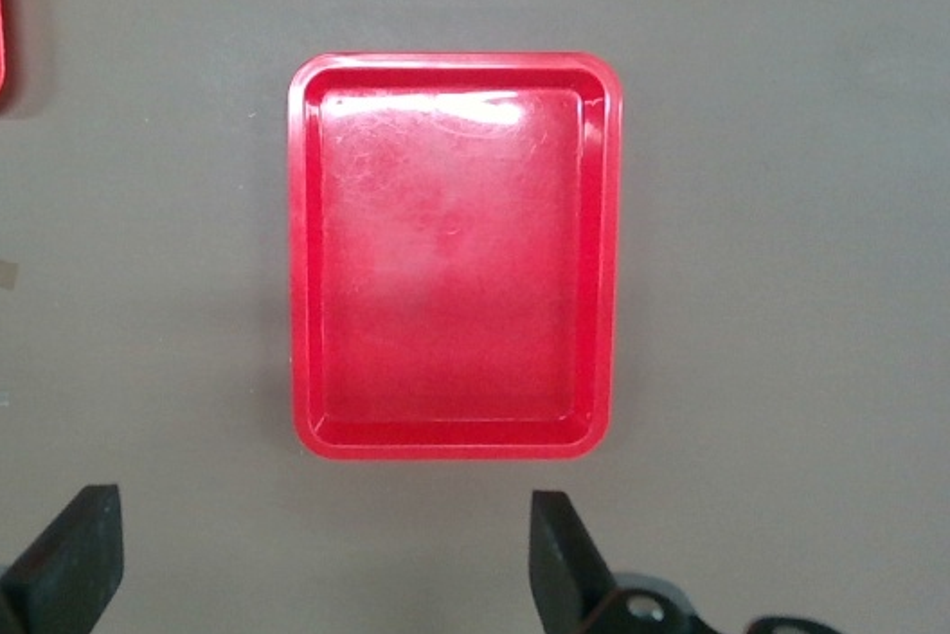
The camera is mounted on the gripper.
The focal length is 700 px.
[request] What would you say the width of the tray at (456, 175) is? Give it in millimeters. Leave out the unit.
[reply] 261
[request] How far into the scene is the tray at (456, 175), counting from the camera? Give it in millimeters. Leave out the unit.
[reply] 581
